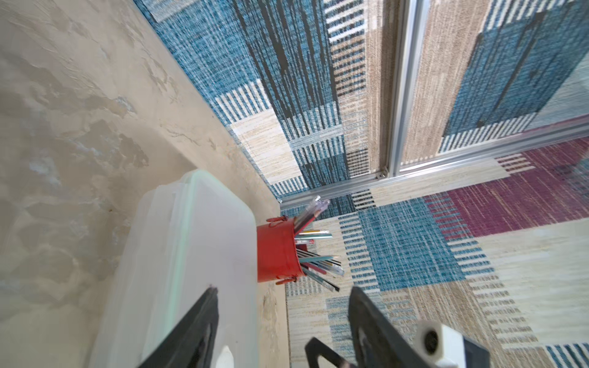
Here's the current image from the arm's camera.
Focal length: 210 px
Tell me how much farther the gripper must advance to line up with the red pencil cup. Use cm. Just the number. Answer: 16.9
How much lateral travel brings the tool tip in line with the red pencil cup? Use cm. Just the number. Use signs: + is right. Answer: -0.9
